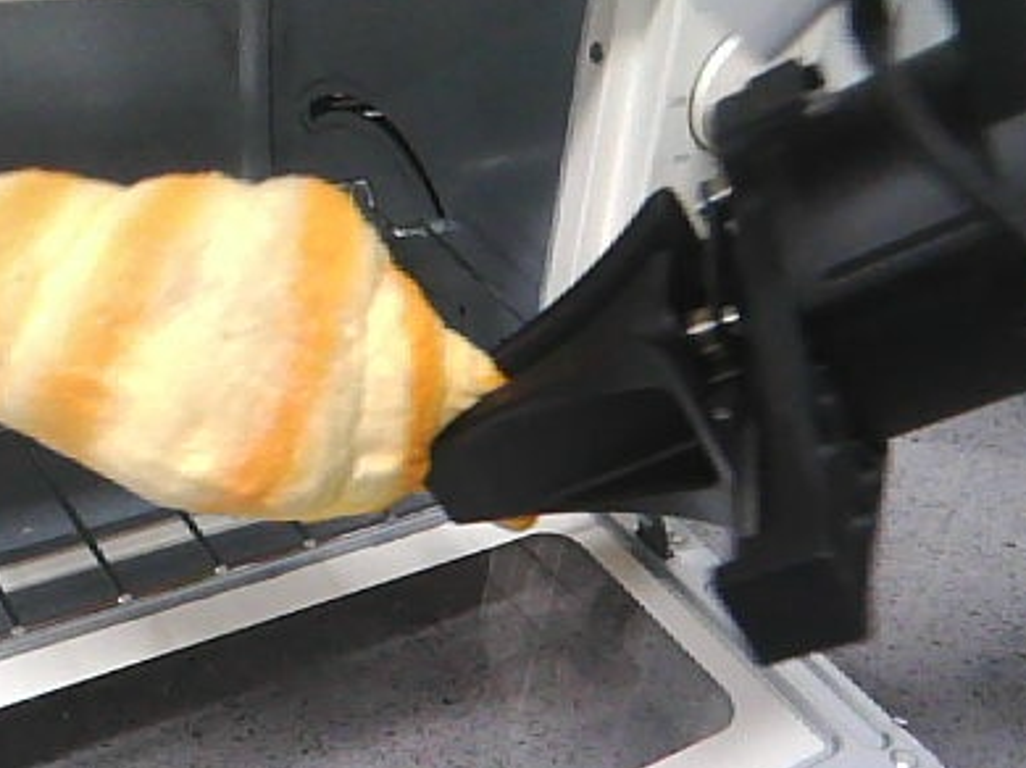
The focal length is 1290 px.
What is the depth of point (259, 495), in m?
0.233
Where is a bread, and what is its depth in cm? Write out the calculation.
Position in the image: (217, 340)
Edge pixels: (128, 485), (133, 188)
Size in the image = √((133 − 128)² + (485 − 188)²) = 297 px
Actual size ≈ 5.1 cm
Distance from the camera = focal length × actual size / size in the image = 1290 × 5.1 / 297 = 22.2 cm
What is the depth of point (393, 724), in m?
0.373
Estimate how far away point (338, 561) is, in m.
0.373
